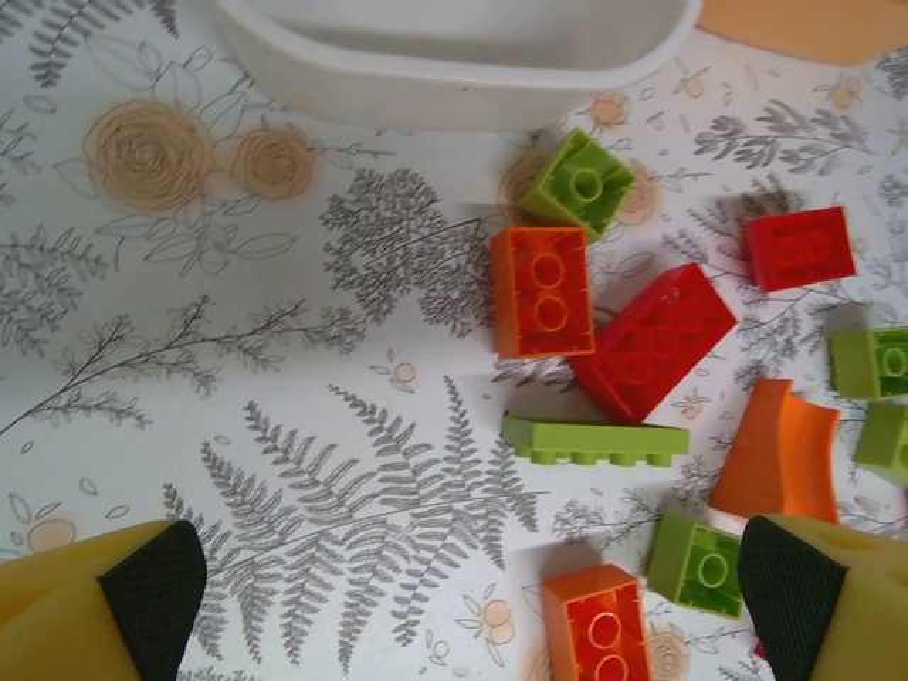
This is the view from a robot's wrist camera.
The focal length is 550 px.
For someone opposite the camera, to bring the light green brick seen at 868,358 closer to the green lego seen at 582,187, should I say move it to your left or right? right
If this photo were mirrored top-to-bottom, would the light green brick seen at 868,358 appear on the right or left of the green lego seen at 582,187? right
